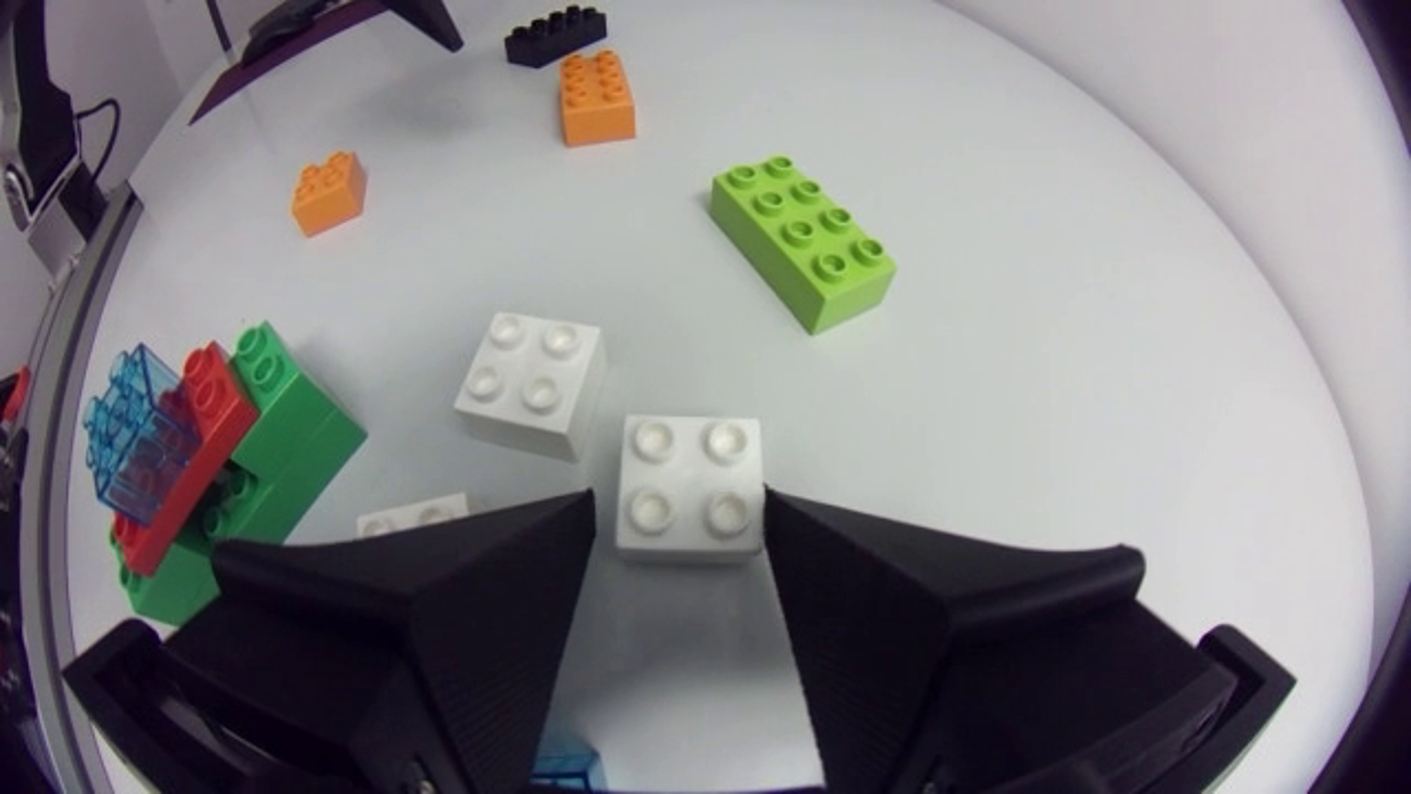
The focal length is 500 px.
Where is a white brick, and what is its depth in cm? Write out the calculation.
Position in the image: (693, 486)
Edges: (618, 486), (764, 490)
Size in the image = sqrt((764 - 618)^2 + (490 - 486)^2) = 146 px
True size: about 3.2 cm
Distance from the camera = focal length * true size / size in the image = 500 * 3.2 / 146 = 11.0 cm
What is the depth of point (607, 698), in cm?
9.9
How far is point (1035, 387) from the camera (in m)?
0.15
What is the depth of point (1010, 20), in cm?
37.4
